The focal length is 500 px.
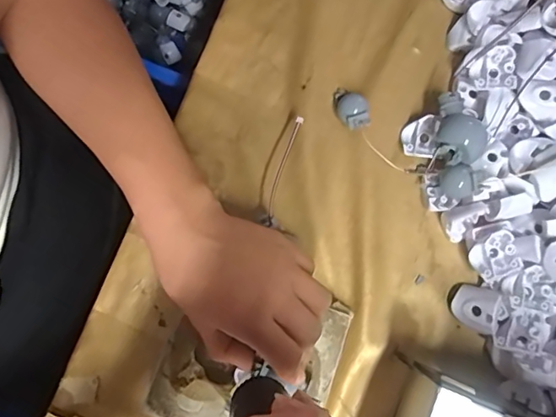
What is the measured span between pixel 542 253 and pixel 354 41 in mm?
220

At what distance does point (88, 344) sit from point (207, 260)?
5.85 inches

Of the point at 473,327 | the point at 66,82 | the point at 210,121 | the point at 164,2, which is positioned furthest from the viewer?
the point at 164,2

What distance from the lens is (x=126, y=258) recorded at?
391mm

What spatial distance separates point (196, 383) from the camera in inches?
13.82

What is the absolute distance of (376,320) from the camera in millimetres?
372

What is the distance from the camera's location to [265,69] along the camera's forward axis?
40.9 centimetres

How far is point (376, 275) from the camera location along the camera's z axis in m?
0.377

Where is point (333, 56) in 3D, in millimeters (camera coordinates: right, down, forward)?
(47, -127, 409)

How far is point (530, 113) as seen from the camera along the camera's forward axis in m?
0.363

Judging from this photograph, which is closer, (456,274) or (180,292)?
(180,292)

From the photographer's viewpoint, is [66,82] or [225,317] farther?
[66,82]

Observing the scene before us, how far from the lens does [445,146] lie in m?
0.347

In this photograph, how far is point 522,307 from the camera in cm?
35.3

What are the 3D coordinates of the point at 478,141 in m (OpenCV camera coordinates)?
(0.143, -0.048, 0.347)

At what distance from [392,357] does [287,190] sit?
146mm

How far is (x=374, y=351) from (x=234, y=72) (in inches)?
9.64

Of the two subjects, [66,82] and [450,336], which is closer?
[66,82]

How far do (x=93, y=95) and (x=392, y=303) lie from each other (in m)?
0.252

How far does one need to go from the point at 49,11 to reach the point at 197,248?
172 mm

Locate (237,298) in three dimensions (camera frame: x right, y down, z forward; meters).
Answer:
(-0.022, 0.050, 0.291)

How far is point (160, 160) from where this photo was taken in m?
0.310

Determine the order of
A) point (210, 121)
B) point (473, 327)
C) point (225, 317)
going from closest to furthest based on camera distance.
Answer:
1. point (225, 317)
2. point (473, 327)
3. point (210, 121)
